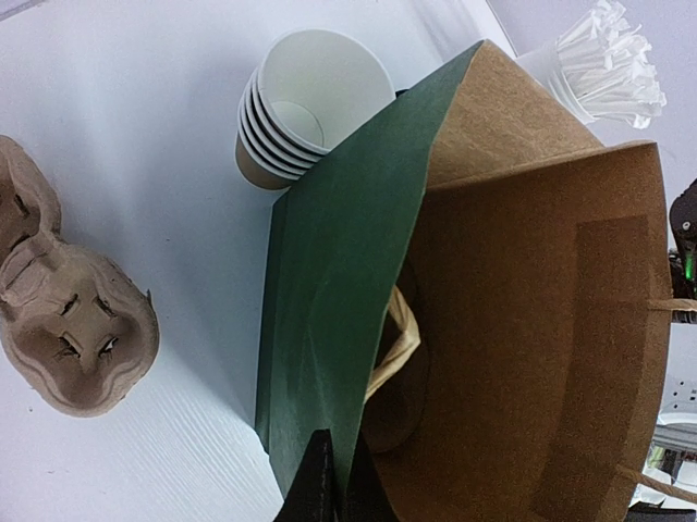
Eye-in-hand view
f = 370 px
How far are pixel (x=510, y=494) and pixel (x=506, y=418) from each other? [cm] 4.6 centimeters
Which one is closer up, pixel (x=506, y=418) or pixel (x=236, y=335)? Pixel (x=506, y=418)
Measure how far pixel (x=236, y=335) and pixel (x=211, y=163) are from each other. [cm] 15.1 centimeters
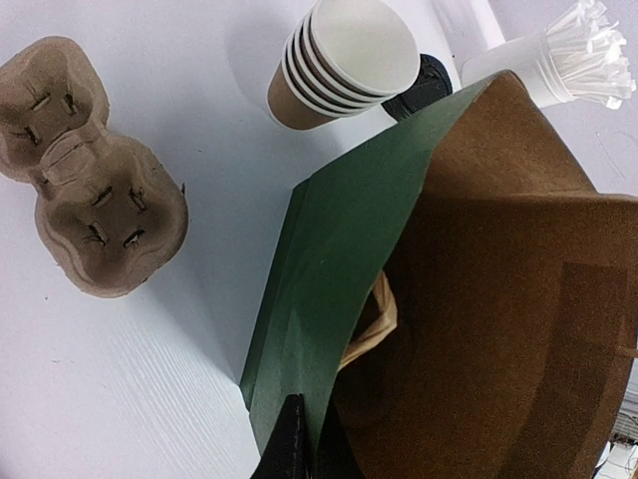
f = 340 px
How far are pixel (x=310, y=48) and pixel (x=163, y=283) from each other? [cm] 22.9 centimeters
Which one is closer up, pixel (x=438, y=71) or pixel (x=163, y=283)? Pixel (x=163, y=283)
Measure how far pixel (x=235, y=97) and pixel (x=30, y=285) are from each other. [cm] 26.8 centimeters
